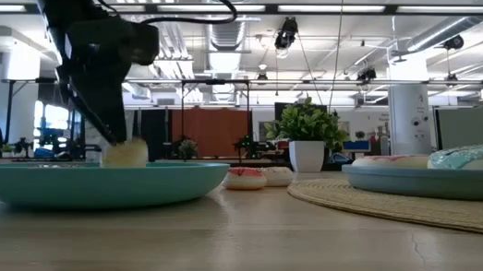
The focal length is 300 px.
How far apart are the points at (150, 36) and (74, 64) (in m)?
0.09
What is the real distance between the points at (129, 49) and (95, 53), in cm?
6.9
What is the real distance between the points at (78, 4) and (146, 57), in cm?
9.2
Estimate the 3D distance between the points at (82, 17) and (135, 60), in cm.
13.3
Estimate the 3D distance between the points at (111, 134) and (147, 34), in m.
0.12
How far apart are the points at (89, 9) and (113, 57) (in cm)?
7.0
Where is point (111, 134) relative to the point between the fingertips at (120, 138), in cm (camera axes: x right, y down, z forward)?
-1.3, -0.5, 0.9
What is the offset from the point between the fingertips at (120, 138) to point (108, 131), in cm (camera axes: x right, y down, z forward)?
-1.6, -0.8, 0.8
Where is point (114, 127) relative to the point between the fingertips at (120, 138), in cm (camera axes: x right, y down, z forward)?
0.0, -1.2, -1.8
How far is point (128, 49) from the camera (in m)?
0.35
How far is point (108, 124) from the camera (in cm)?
30.4
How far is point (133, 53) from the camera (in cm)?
35.9
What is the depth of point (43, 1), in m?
0.31
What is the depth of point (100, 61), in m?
0.29
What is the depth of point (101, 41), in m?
0.25
